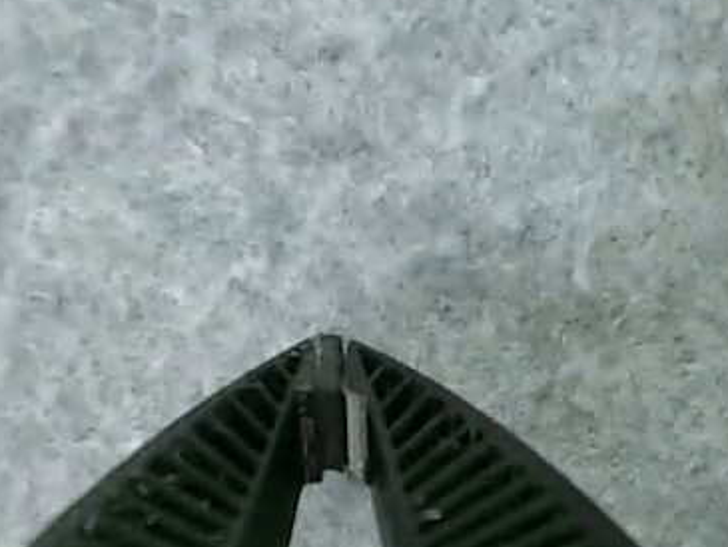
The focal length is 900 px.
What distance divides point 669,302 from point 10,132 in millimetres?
103

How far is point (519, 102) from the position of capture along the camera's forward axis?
136 mm

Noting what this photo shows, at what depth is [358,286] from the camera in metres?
0.140

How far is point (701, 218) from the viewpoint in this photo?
0.458ft

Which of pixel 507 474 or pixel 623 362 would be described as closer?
pixel 507 474

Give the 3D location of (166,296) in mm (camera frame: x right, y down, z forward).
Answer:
(-30, 3, 139)

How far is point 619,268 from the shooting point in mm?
140

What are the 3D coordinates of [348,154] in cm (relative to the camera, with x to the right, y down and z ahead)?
(-0.2, -1.8, 13.7)

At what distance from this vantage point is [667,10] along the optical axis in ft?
0.444

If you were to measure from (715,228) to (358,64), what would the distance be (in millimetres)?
61

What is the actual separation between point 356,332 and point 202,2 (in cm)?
5.5

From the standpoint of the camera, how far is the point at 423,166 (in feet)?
0.451

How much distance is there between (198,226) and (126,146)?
1.6 centimetres

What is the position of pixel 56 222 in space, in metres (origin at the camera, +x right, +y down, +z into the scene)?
(-0.046, -0.008, 0.137)

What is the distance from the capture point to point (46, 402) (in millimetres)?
140

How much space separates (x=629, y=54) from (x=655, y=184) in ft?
0.066

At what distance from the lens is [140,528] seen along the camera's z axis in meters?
0.093

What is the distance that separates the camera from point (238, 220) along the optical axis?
0.138 meters

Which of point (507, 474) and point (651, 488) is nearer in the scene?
point (507, 474)

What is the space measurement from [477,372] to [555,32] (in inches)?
2.10
